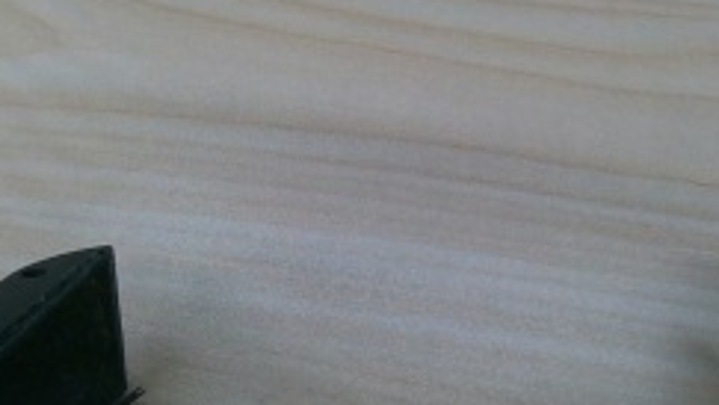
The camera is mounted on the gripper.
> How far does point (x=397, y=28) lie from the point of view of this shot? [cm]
16.8
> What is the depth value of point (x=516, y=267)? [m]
0.137
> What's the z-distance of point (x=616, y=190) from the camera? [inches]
5.7
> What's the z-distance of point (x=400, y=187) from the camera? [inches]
5.8
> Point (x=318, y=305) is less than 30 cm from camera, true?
yes
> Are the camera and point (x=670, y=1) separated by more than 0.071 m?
yes
